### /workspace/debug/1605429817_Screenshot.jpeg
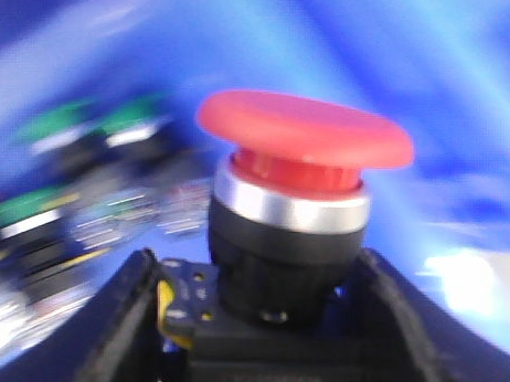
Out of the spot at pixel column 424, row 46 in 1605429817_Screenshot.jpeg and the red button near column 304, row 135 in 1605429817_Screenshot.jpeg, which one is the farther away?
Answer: spot at pixel column 424, row 46 in 1605429817_Screenshot.jpeg
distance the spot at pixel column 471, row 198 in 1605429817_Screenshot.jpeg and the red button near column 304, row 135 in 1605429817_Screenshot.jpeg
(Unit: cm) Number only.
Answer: 15.8
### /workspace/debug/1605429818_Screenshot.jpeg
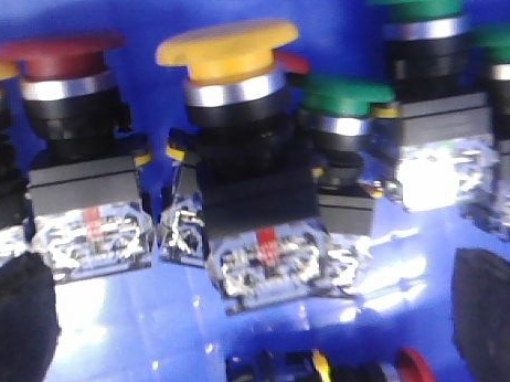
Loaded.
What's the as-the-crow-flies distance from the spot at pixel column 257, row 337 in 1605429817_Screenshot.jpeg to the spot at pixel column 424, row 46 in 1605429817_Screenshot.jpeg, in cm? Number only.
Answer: 12.2
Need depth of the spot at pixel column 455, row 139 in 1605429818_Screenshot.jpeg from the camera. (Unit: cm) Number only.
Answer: 19.4
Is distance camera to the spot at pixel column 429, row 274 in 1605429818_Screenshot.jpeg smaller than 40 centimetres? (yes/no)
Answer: yes
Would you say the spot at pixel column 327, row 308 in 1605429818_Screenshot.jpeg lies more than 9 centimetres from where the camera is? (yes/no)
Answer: yes
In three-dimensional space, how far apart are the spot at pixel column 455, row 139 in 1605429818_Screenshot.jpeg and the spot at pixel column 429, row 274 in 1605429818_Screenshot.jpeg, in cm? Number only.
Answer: 7.1
